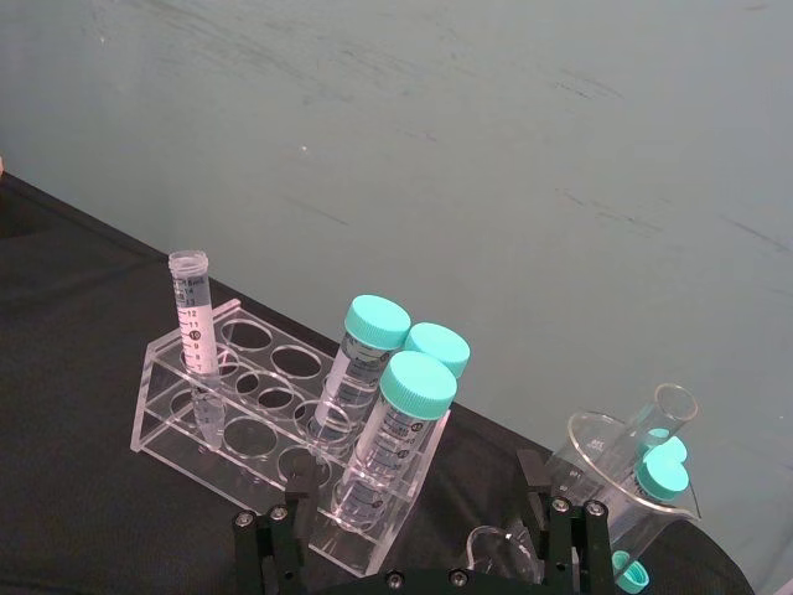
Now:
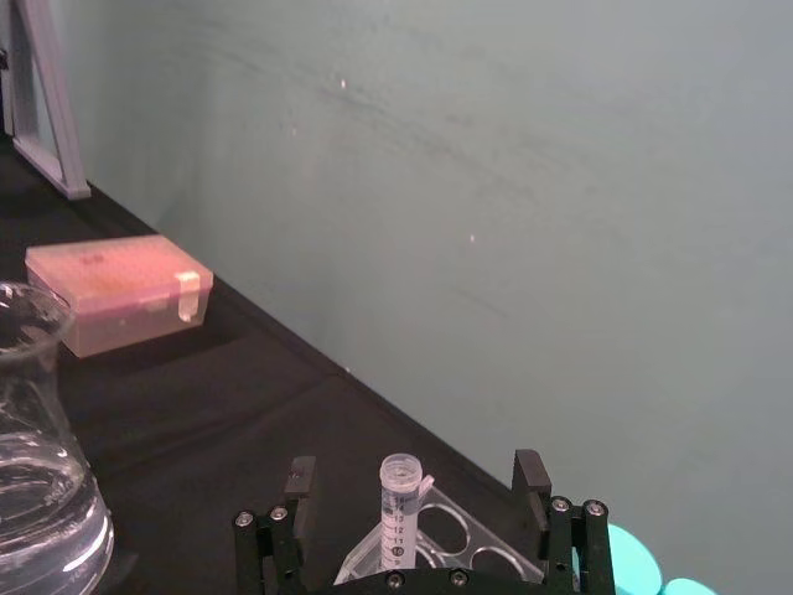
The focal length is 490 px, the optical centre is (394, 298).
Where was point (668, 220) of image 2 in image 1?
[470, 119]
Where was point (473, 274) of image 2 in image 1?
[308, 184]
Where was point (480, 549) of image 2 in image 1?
[280, 347]
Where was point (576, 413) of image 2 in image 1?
[411, 305]
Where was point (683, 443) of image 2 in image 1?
[496, 317]
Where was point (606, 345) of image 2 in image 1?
[430, 239]
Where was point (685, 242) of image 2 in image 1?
[485, 138]
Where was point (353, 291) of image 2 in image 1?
[191, 214]
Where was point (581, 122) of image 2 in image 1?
[392, 28]
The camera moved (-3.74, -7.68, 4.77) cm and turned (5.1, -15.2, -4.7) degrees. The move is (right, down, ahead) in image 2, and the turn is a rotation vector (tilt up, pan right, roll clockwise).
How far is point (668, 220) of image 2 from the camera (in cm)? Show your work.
Match in image 1: (470, 119)
Lens distortion: small
Without the rotation = (470, 119) rotated by (-5.1, 15.2, 4.7) degrees = (622, 167)
Shift in y = 167 - 220 = -53 px
Pixels from centre = 167 - 298 = -131 px
Depth = (focal length * move down - pixels from centre * move ahead) / shift = (490 * (-7.68) - (-131) * 4.77) / (-53) = (-3763.2 - (-624.87)) / (-53) = -3138.33 / (-53) = 59.2 cm
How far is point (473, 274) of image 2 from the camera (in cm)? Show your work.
Match in image 1: (308, 184)
Lens distortion: small
Without the rotation = (308, 184) rotated by (-5.1, 15.2, 4.7) degrees = (447, 229)
Shift in y = 229 - 274 = -45 px
Pixels from centre = 229 - 298 = -69 px
Depth = (focal length * move down - pixels from centre * move ahead) / shift = (490 * (-7.68) - (-69) * 4.77) / (-45) = (-3763.2 - (-329.13)) / (-45) = -3434.07 / (-45) = 76.3 cm
